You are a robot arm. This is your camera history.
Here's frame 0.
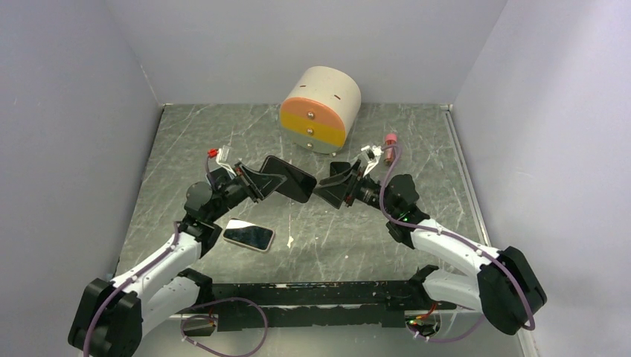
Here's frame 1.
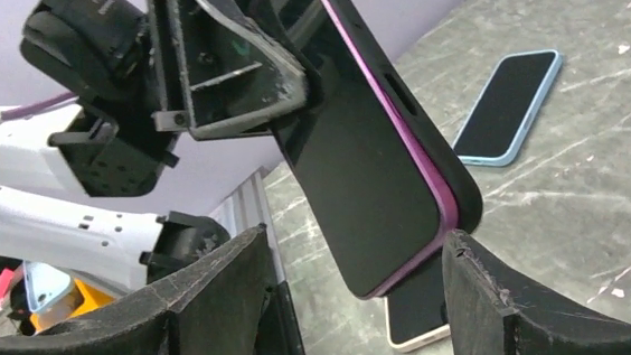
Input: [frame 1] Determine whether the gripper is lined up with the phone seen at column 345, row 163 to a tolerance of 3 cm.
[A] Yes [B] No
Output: A
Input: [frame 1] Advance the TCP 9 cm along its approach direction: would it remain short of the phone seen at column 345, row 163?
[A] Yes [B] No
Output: B
